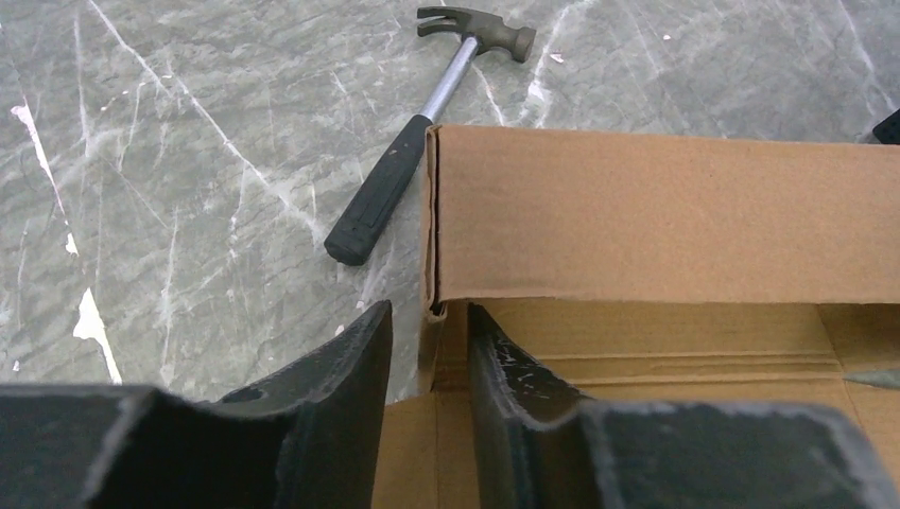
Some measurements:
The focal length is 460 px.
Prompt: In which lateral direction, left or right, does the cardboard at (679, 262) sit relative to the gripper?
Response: right

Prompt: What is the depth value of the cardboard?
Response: Looks like 10 centimeters.

